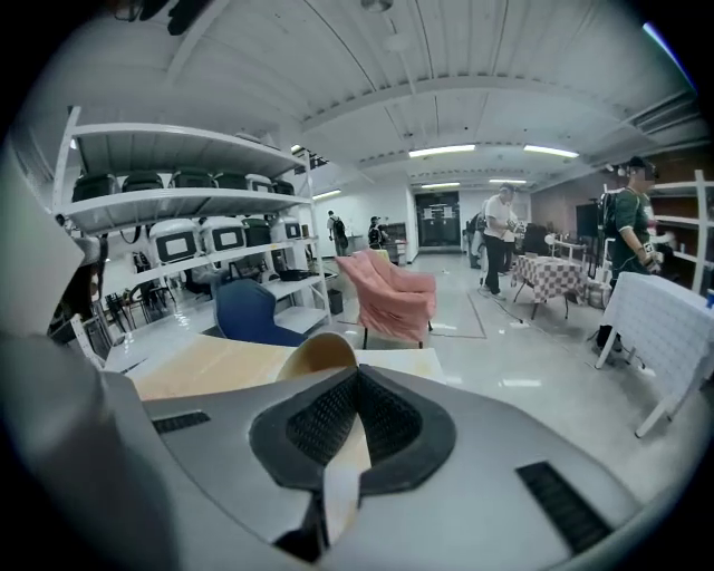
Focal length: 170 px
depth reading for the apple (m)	No apple in view
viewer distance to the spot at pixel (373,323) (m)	1.27
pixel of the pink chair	(393,296)
